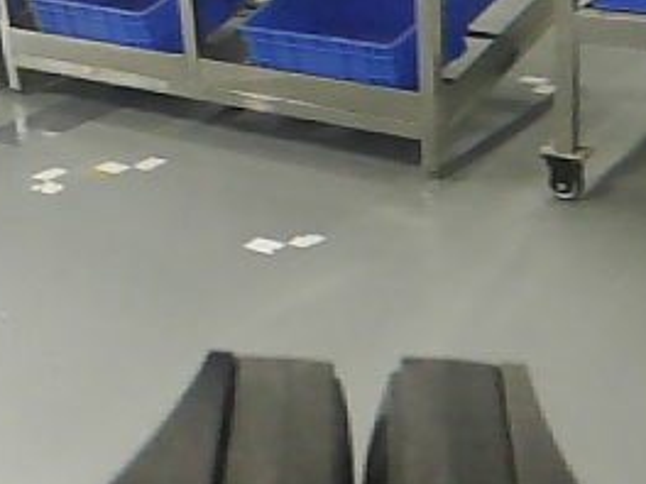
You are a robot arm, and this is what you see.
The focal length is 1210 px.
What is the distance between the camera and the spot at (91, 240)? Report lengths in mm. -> 2258 millimeters
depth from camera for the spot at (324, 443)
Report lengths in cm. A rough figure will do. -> 10 centimeters
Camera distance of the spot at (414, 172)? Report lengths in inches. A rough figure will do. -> 98 inches
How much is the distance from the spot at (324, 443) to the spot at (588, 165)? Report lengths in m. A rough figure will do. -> 2.45 meters
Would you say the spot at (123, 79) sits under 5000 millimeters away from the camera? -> Yes
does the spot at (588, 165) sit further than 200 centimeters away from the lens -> Yes
